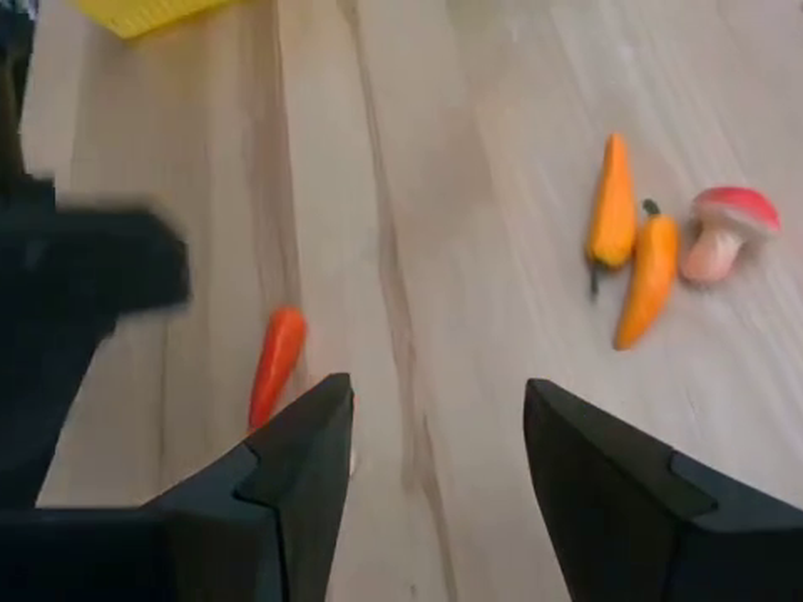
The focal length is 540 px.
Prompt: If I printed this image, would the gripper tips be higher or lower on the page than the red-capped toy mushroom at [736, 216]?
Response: The gripper tips are lower in the image.

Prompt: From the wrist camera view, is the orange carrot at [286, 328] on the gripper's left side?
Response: yep

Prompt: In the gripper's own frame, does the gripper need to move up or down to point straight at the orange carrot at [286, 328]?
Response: You'd move down.

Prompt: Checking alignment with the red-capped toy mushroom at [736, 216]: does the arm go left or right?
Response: right

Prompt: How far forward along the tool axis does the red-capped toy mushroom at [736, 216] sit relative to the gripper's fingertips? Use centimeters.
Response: About 8.5cm, forward only.

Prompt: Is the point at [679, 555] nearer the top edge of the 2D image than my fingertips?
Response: Nope.

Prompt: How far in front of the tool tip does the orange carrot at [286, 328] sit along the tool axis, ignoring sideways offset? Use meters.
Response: Looks like 0.115m.

